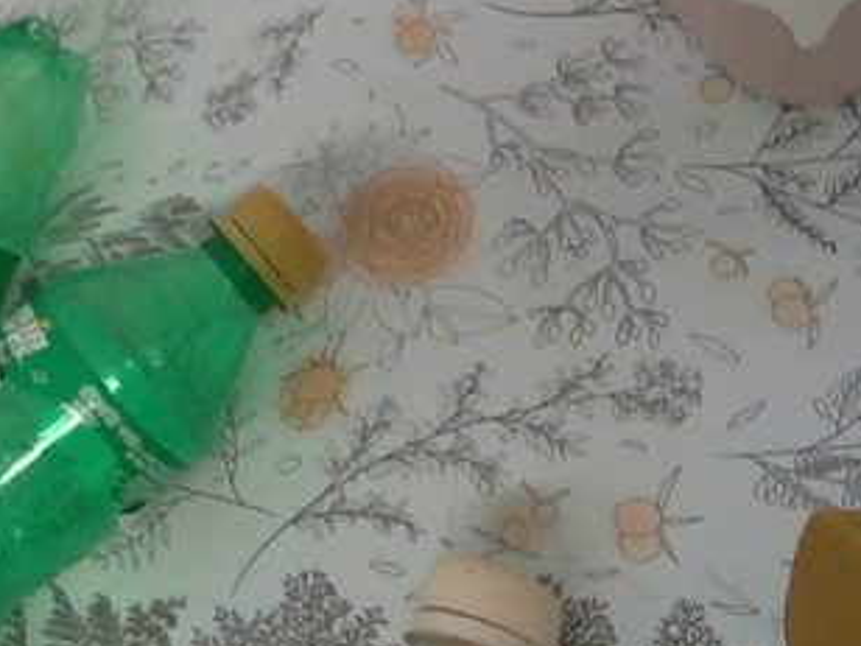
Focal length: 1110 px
Q1. In image coordinates, is the green bottle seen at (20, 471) located right or left of the beige cap seen at (479, 602)?
A1. left

Q2. Does the green bottle need to move down or up in the image so that it reaches the beige cap seen at (479, 602)?
A2. down

Q3. Check this for me: is the beige cap seen at (479, 602) narrower than 4 centimetres?
A3. yes

